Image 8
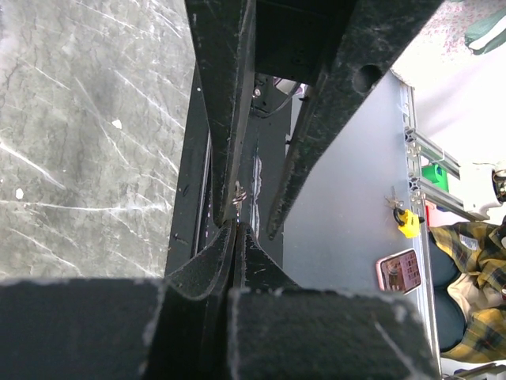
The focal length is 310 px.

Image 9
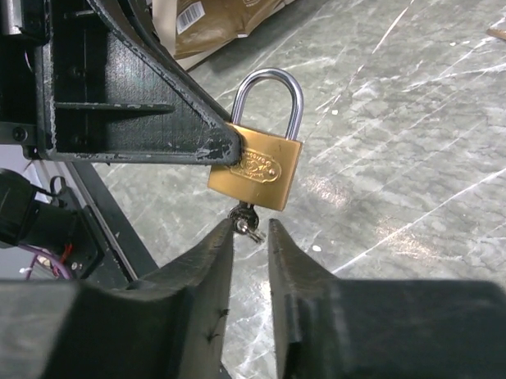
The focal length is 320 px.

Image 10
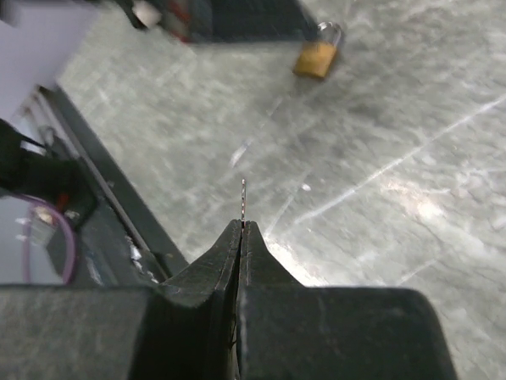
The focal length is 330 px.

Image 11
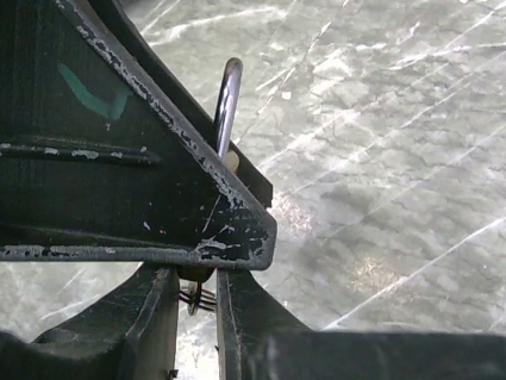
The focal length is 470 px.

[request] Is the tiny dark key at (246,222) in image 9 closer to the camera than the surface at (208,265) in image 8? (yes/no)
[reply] No.
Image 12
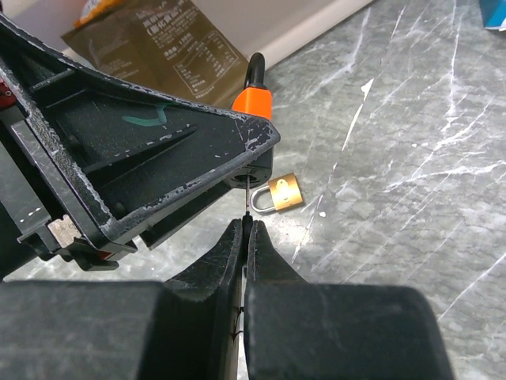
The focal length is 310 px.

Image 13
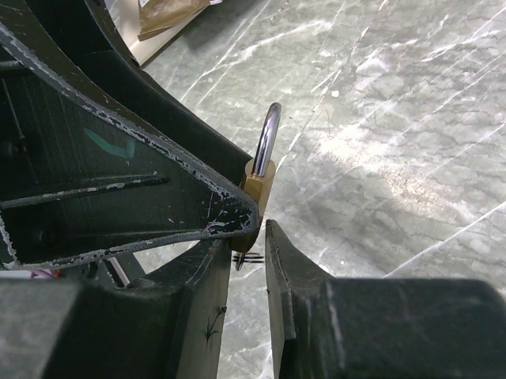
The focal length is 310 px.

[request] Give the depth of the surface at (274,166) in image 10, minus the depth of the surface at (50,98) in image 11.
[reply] 21.7 cm.
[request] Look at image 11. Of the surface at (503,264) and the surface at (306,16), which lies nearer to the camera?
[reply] The surface at (503,264).
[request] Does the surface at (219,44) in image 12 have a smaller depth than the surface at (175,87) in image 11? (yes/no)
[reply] No.
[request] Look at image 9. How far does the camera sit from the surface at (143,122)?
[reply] 14.3 cm.
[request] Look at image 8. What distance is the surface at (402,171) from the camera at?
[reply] 68.3 cm.
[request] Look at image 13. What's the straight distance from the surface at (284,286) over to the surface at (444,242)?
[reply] 16.1 cm.
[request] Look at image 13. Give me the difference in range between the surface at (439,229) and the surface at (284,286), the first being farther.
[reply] 12.1 cm.
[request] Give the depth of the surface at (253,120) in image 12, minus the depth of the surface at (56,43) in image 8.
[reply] -14.9 cm.
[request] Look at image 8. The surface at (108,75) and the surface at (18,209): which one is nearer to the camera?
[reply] The surface at (18,209).
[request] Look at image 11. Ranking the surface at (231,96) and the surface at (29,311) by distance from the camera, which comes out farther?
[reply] The surface at (29,311).
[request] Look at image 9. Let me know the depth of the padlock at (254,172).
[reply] 13.6 cm.
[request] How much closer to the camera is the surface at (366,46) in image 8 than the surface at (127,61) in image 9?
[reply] 5.6 cm.
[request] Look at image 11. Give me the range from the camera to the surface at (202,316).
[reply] 27.6 cm.
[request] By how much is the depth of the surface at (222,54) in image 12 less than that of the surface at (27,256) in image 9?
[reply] 16.7 cm.
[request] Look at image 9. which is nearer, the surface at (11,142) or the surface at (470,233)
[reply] The surface at (11,142).
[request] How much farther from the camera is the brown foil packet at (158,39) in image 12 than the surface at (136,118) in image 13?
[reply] 31.2 cm.
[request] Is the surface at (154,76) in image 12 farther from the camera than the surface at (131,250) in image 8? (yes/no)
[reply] Yes.
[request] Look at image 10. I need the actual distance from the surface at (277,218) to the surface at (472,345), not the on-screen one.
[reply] 16.5 cm.
